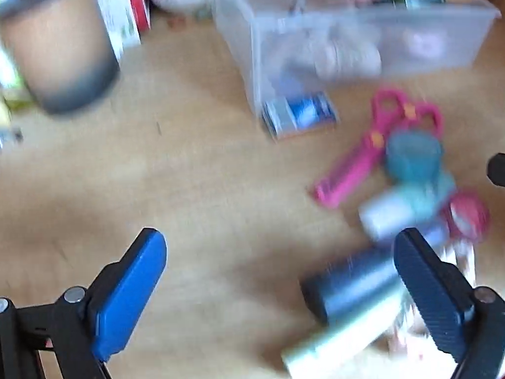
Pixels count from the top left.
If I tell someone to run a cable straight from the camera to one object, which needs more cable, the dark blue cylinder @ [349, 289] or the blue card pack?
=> the blue card pack
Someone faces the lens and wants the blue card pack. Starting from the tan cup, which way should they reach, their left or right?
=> left
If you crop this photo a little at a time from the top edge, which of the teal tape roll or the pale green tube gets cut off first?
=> the teal tape roll
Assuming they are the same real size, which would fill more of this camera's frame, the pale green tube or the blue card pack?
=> the pale green tube
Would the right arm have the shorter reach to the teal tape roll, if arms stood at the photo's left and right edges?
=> yes
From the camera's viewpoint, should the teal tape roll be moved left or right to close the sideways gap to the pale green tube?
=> left
